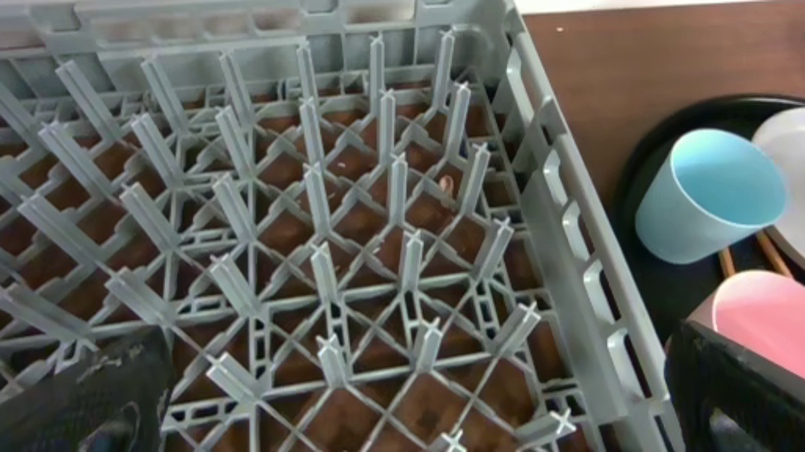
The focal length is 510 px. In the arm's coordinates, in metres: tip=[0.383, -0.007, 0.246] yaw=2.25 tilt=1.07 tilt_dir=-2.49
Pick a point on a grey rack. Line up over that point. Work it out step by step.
Grey rack: pixel (313, 201)
Spot straight below the gripper: below the picture
Error right in the picture ≈ -0.065 m
Error up in the picture ≈ 0.157 m
Picture right, in the arm's axes = (cos(yaw), sin(yaw)) = (cos(2.25), sin(2.25)) = (-0.628, 0.778)
Picture up, in the arm's axes = (-sin(yaw), cos(yaw)) = (-0.778, -0.628)
Move = error right * picture right + error up * picture up = -0.065 * (-0.628, 0.778) + 0.157 * (-0.778, -0.628) = (-0.081, -0.149) m
Target = tip + move = (0.383, -0.007) + (-0.081, -0.149) = (0.302, -0.156) m
Length of the move = sqrt((-0.081)^2 + (-0.149)^2) = 0.170 m
Lined up already (within 0.02 m)? 0.170 >= 0.02, so no
